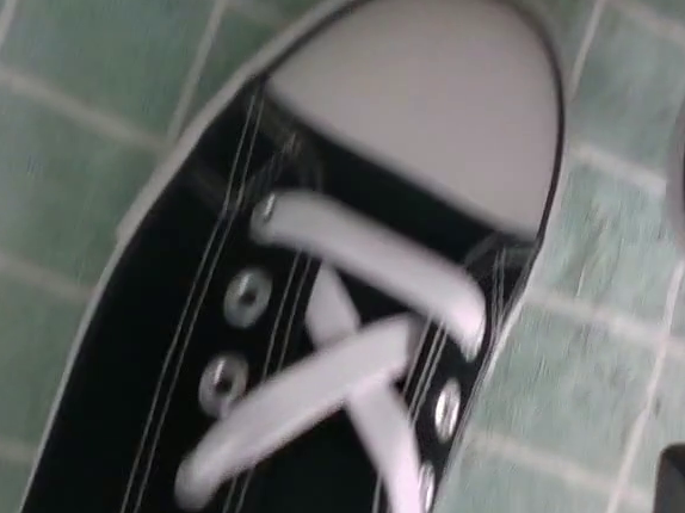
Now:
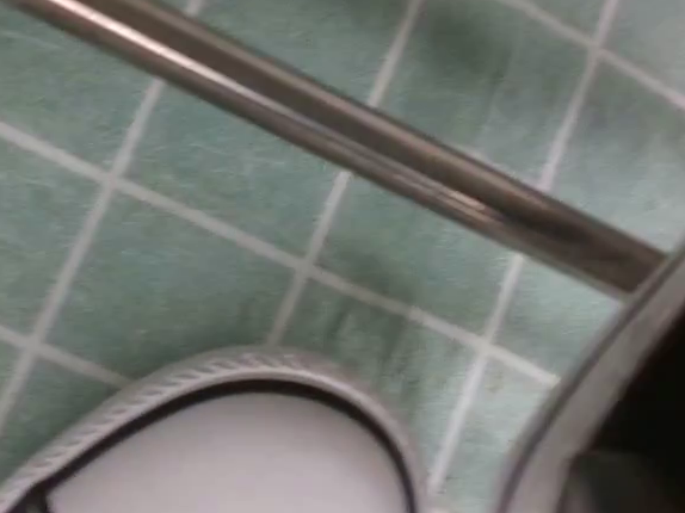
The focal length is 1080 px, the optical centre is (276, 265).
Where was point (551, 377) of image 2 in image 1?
[663, 10]
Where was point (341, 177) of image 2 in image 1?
out of view
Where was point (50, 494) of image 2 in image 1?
[269, 79]
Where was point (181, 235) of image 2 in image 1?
out of view
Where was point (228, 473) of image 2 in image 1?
[412, 45]
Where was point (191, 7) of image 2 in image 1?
out of view
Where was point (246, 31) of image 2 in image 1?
out of view
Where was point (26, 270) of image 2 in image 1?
out of view
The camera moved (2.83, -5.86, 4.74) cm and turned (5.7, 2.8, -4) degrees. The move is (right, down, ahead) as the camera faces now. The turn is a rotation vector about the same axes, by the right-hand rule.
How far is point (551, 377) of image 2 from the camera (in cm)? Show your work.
In image 1: (663, 10)
Lens distortion: small
Corrected for the turn = (663, 10) rotated by (-5.7, -2.8, 4) degrees = (611, 149)
Disparity in y = 149 - 377 = -228 px
Pixels from centre = 149 - 265 = -116 px
Depth = (focal length * move down - pixels from centre * move ahead) / disparity = (1080 * (-5.86) - (-116) * 4.74) / (-228) = (-6328.8 - (-549.84)) / (-228) = -5778.96 / (-228) = 25.3 cm
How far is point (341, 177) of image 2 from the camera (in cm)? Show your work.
In image 1: out of view, so can't triangulate
Depth by eye: about 24.6 cm
